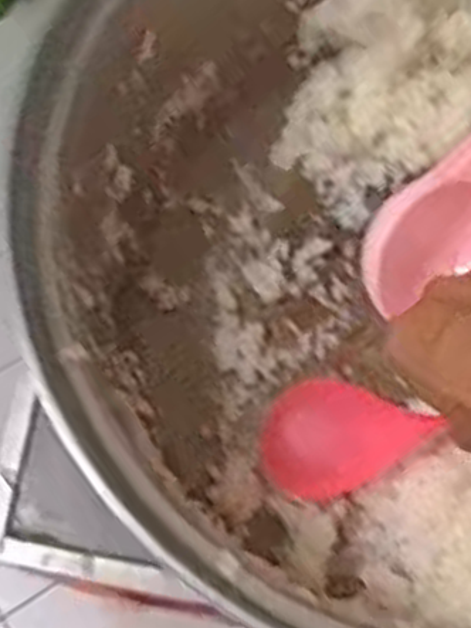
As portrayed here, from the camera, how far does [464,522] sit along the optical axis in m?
0.60

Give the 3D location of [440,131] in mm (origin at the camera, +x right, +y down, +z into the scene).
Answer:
(134, -119, 697)

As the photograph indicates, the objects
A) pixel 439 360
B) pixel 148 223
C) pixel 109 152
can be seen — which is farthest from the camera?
pixel 148 223

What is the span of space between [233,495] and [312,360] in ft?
0.33

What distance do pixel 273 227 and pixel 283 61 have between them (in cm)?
11.4

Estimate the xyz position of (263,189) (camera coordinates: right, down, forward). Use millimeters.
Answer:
(19, -82, 710)

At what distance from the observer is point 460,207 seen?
2.056 ft

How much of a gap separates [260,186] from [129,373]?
164 mm

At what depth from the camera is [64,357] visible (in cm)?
48.8

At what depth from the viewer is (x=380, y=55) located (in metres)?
0.69

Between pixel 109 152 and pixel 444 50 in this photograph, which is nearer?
pixel 109 152

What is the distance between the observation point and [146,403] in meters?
0.63

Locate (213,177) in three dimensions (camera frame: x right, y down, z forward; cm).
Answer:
(-1.4, -8.9, 70.0)

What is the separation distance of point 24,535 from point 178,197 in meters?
0.23

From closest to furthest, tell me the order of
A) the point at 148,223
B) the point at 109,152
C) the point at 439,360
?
the point at 439,360 → the point at 109,152 → the point at 148,223

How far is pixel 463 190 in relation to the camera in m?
0.62

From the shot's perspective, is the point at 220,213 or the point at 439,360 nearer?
the point at 439,360

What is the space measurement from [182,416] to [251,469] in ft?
0.17

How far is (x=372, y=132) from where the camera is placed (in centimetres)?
69.8

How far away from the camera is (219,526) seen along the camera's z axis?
610 millimetres

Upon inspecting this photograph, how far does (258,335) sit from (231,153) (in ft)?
0.42

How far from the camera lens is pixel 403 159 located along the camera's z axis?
0.70 meters

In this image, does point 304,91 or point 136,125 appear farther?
point 304,91
